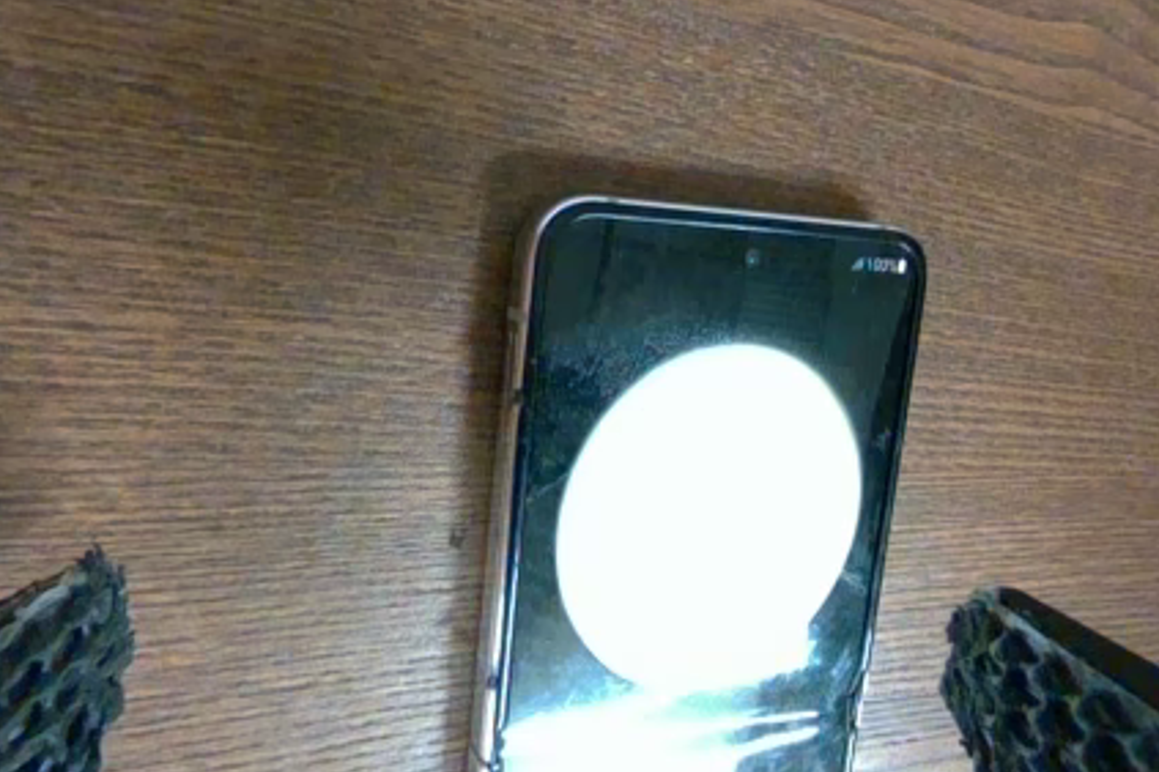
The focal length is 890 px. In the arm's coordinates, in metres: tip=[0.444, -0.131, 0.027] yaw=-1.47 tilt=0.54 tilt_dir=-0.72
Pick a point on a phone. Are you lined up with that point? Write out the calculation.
Phone: pixel (716, 324)
Where the gripper would land: (449, 523)
Offset right in the picture ≈ 0.038 m
Offset up in the picture ≈ 0.029 m
Picture right, in the arm's axes = (cos(yaw), sin(yaw)) = (cos(-1.47), sin(-1.47)) = (0.101, -0.995)
Picture up, in the arm's axes = (-sin(yaw), cos(yaw)) = (0.995, 0.101)
Move = offset right · picture right + offset up · picture up = 0.038 · (0.101, -0.995) + 0.029 · (0.995, 0.101) = (0.033, -0.035) m
Goal = tip + move = (0.444, -0.131) + (0.033, -0.035) = (0.477, -0.166) m
Distance to move = √(0.033² + (-0.035)²) = 0.048 m
Lined up (within 0.02 m)? 0.048 ≥ 0.02, so no
